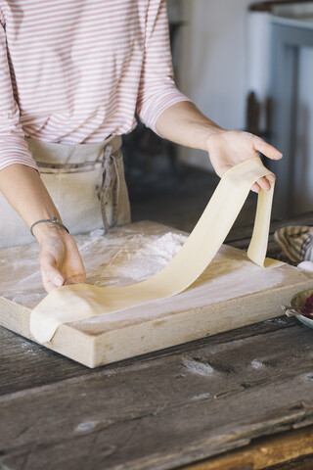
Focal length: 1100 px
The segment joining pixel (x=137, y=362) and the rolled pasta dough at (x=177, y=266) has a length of 0.9 ft.
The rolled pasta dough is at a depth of 6.5 ft.
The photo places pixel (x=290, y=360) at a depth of 5.8 ft.
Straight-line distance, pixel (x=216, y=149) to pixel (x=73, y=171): 1.1 ft.
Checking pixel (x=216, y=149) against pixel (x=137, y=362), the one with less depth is pixel (x=137, y=362).
